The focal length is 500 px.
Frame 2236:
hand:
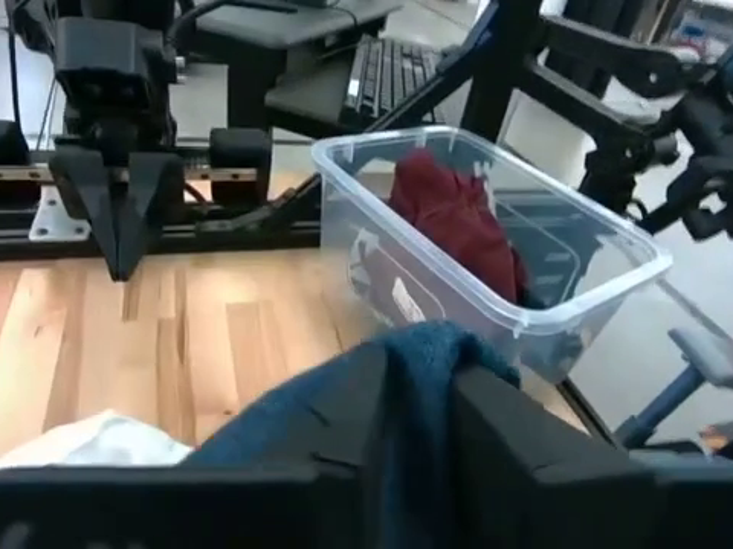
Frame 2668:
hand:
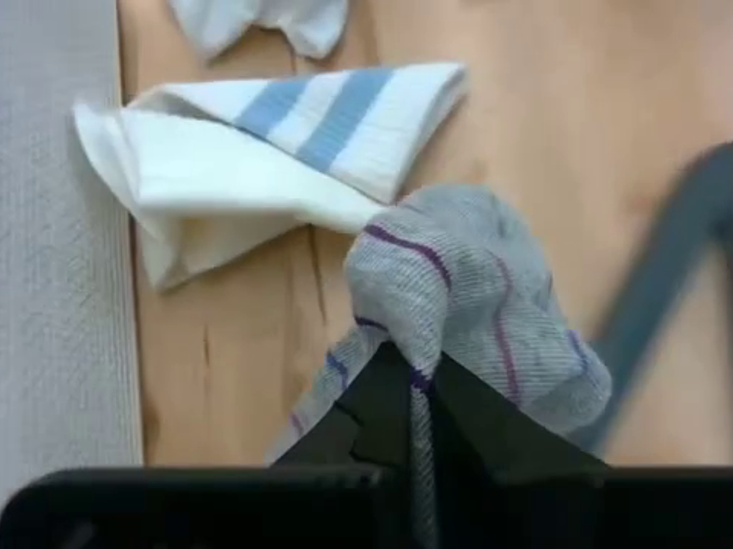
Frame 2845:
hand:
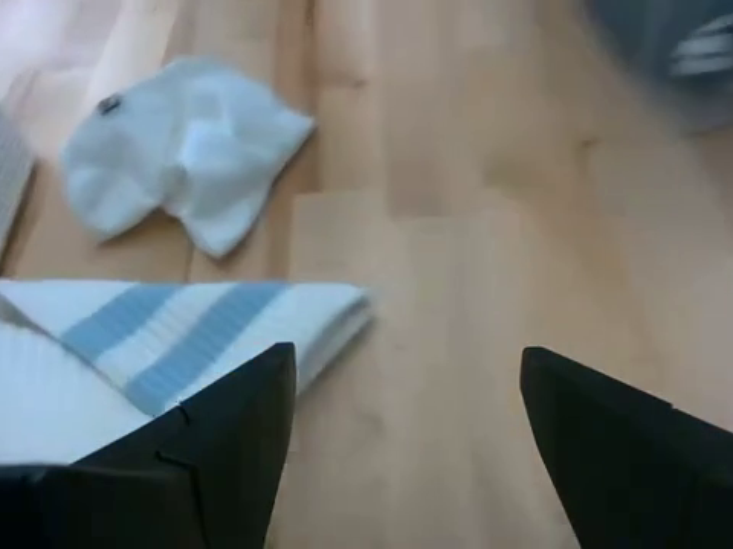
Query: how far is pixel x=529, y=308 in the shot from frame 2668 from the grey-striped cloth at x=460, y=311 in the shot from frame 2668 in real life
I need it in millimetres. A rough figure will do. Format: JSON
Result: {"answer_mm": 24}
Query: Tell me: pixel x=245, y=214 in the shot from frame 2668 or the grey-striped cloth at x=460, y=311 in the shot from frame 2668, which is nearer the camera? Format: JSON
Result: {"answer": "grey-striped cloth at x=460, y=311 in the shot from frame 2668"}
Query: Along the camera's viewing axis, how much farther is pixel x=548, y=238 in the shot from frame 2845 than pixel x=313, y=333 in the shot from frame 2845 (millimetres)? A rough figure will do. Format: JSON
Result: {"answer_mm": 36}
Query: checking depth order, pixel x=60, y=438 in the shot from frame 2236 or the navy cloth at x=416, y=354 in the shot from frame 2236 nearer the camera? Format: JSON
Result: {"answer": "navy cloth at x=416, y=354 in the shot from frame 2236"}
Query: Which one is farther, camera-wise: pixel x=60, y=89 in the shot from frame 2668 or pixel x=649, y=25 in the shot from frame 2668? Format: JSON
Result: {"answer": "pixel x=649, y=25 in the shot from frame 2668"}
